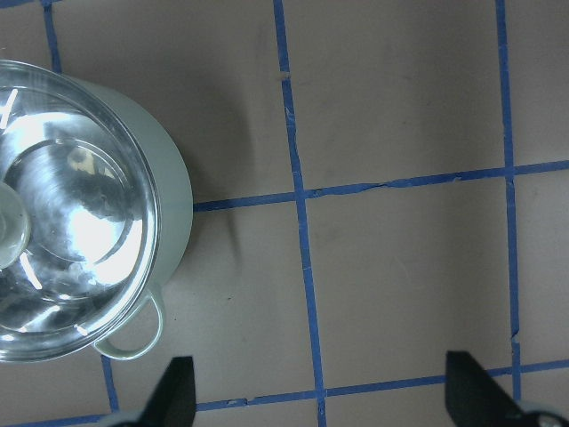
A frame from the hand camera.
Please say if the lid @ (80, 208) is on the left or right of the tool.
Pretty sure it's left.
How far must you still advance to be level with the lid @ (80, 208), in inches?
Something like 10.2 inches.
